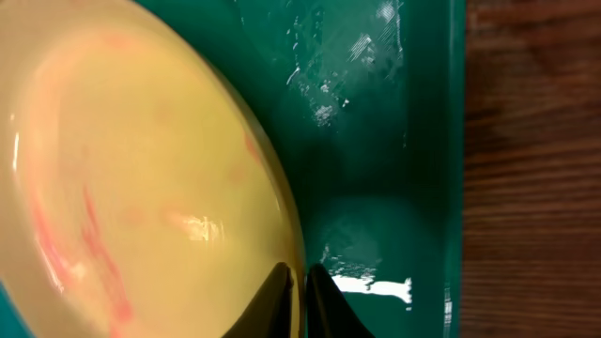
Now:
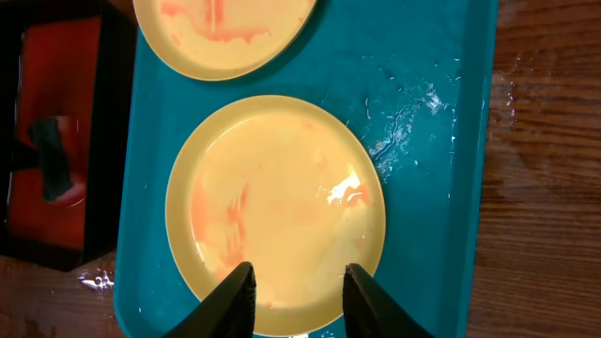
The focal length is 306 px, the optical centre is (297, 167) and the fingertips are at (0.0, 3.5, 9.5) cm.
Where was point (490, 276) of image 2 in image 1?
[489, 274]
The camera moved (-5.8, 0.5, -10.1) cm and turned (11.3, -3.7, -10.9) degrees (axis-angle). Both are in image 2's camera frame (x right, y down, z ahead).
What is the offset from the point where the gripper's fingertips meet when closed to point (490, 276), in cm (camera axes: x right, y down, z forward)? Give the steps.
Same point in image 1: (489, 274)
Lens distortion: small
Without the rotation = (489, 274) rotated by (-11.3, 3.7, 10.9) degrees = (507, 398)
Parallax in y = 398 − 276 = 122 px
Pixels from centre = 398 − 167 = 231 px
Depth = (focal length × move down − pixels from centre × move ahead) / parallax = (306 × 0.5 − 231 × (-10.1)) / 122 = (153 − (-2333.1)) / 122 = 2486.1 / 122 = 20.4 cm
Right of the camera ≈ 13.1 cm
Down from the camera ≈ 7.3 cm
Offset = (right, down, depth) − fingertips = (13.1, 7.3, 20.4) − (0.0, 3.5, 9.5) = (13.1, 3.8, 10.9) cm
Between the fingers? no
